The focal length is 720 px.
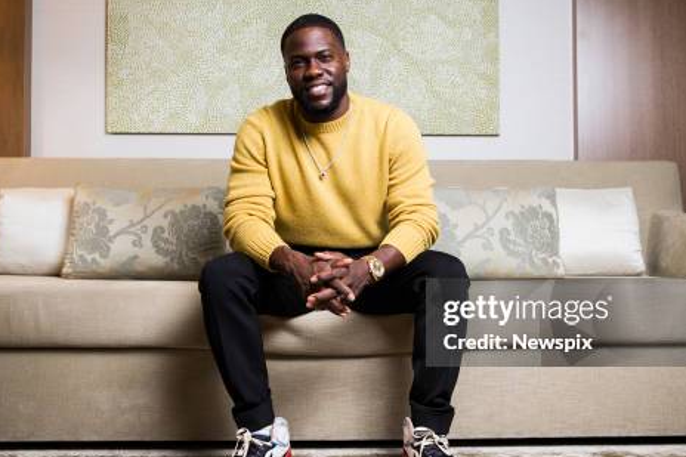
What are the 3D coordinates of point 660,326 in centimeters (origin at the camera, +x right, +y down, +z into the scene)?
(81, 25, 185)

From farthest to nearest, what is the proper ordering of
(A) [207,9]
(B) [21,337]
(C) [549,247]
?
(A) [207,9], (C) [549,247], (B) [21,337]

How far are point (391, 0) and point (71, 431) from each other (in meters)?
1.95

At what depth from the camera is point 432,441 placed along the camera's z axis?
1.54 metres

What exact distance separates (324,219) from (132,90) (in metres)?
1.40

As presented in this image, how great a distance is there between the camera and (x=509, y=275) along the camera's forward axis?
223 cm

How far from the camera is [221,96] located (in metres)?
2.83

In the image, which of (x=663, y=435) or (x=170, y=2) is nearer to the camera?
(x=663, y=435)

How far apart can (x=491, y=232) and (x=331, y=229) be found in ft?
2.22

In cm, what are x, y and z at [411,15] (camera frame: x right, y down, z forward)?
(27, -84, 285)

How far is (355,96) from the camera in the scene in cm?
191

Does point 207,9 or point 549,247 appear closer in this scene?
point 549,247

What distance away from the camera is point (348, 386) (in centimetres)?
183

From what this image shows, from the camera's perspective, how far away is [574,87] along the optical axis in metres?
2.92

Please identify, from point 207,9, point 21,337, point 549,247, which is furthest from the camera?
point 207,9

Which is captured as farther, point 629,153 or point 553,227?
point 629,153

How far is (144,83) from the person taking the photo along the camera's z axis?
2.83 meters

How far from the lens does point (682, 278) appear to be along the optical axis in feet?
6.94

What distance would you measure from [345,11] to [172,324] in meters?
1.56

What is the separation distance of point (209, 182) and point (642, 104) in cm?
176

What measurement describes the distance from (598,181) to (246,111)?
1.35m

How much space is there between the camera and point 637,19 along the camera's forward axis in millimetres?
2910

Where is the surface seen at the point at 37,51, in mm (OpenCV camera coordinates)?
(-1213, -705, 2865)
